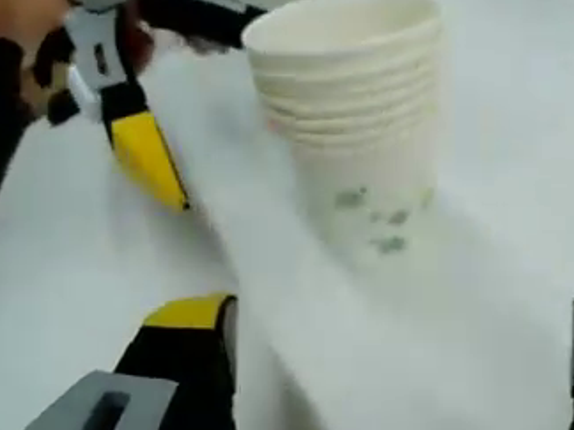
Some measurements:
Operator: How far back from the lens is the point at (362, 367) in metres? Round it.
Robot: 0.15
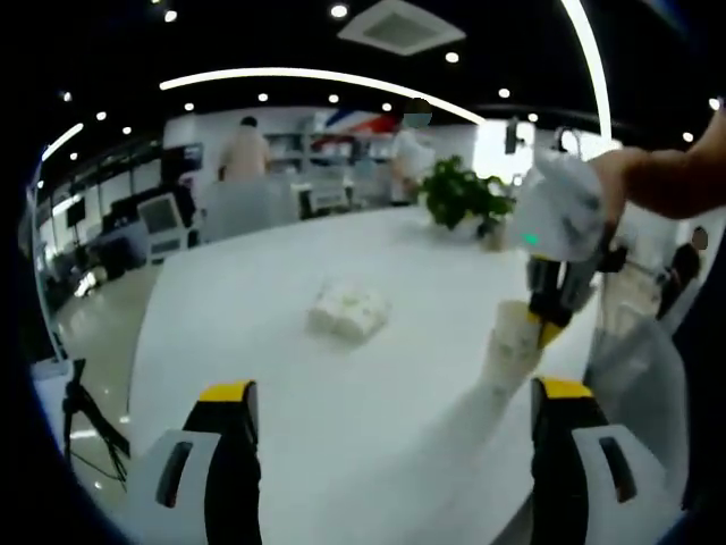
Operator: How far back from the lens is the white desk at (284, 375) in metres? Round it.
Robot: 0.31
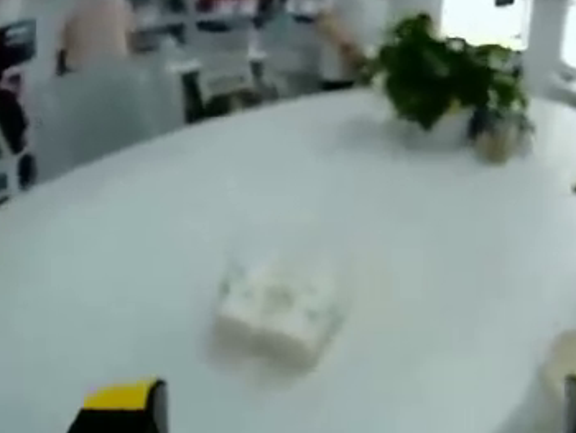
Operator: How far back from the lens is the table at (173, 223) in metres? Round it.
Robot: 0.56
